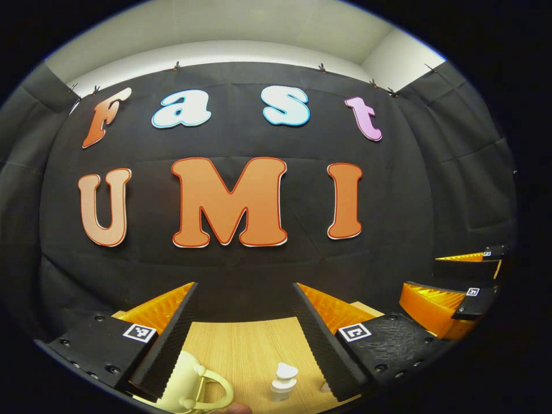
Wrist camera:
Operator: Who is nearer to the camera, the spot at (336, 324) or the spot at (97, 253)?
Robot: The spot at (336, 324).
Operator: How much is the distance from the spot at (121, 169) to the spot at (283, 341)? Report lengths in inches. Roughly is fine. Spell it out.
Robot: Thirty-six inches.
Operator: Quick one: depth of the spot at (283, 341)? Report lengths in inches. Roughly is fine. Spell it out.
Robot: Eighteen inches.
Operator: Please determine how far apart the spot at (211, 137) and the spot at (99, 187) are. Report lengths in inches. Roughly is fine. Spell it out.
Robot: Twenty-one inches.
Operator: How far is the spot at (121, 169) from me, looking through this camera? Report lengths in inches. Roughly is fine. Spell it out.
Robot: Nineteen inches.
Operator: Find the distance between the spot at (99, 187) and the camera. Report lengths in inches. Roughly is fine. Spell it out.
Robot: Nineteen inches.
